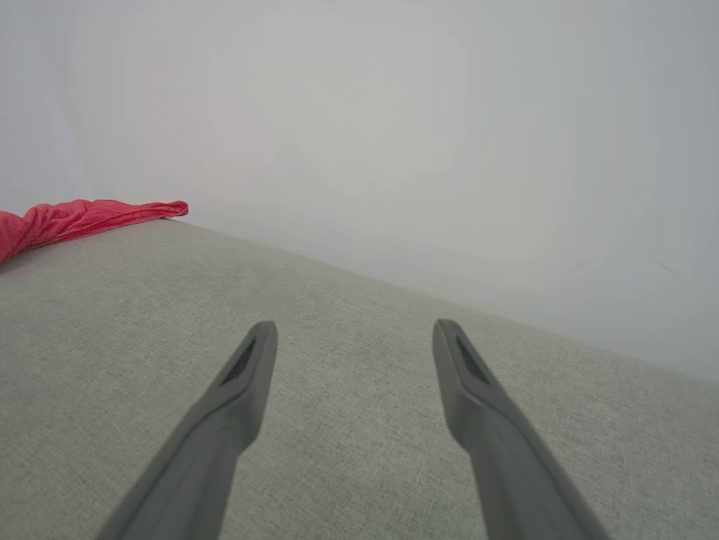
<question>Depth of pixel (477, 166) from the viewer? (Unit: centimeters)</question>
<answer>42.5 cm</answer>
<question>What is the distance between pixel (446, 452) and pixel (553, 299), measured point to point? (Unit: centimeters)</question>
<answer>30.4 cm</answer>
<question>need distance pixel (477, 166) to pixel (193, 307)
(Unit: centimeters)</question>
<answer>32.3 cm</answer>
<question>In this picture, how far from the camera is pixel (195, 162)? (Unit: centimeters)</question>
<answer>61.9 cm</answer>
